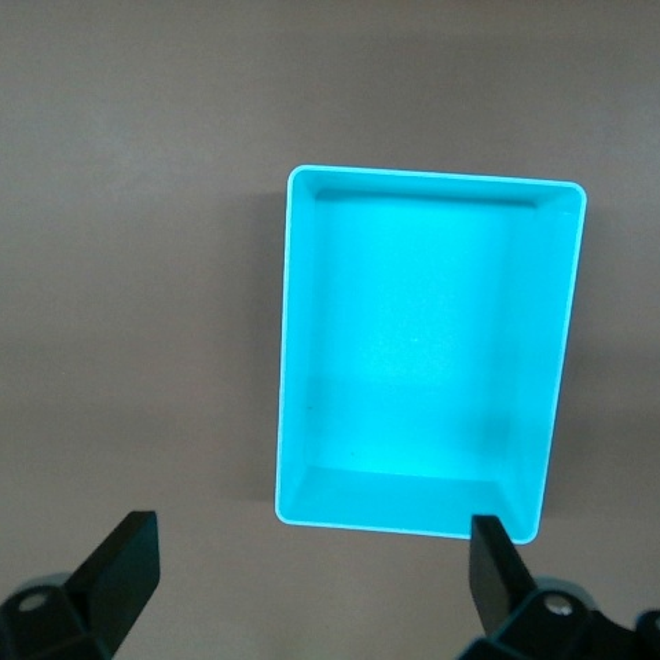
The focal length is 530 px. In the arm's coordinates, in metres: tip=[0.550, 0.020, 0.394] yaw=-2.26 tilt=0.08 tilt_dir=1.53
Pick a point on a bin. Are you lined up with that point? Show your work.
Bin: pixel (426, 358)
Spot straight below the gripper: (365, 326)
Error right in the image ≈ 0.064 m
Error up in the image ≈ -0.032 m
Image right, in the arm's axes = (cos(yaw), sin(yaw)) = (cos(-2.26), sin(-2.26)) = (-0.636, -0.772)
Image up, in the arm's axes = (-sin(yaw), cos(yaw)) = (0.772, -0.636)
Move = error right · image right + error up · image up = 0.064 · (-0.636, -0.772) + (-0.032) · (0.772, -0.636) = (-0.065, -0.029) m
Goal = tip + move = (0.550, 0.020) + (-0.065, -0.029) = (0.485, -0.009) m
Distance to move = √((-0.065)² + (-0.029)²) = 0.071 m
Lined up (within 0.02 m)? 0.071 ≥ 0.02, so no
